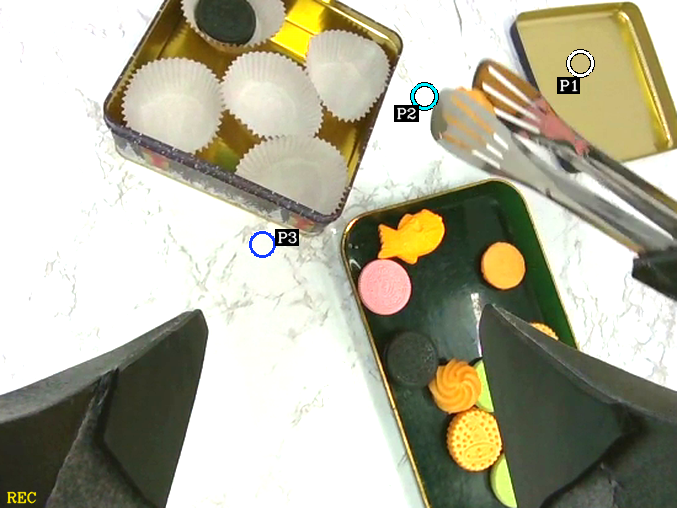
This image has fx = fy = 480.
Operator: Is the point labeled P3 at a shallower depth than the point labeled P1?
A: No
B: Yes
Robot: B
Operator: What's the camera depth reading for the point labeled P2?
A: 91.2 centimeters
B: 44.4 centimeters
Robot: B
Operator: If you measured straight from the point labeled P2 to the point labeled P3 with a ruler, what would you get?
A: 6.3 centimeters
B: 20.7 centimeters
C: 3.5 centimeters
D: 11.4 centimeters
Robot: B
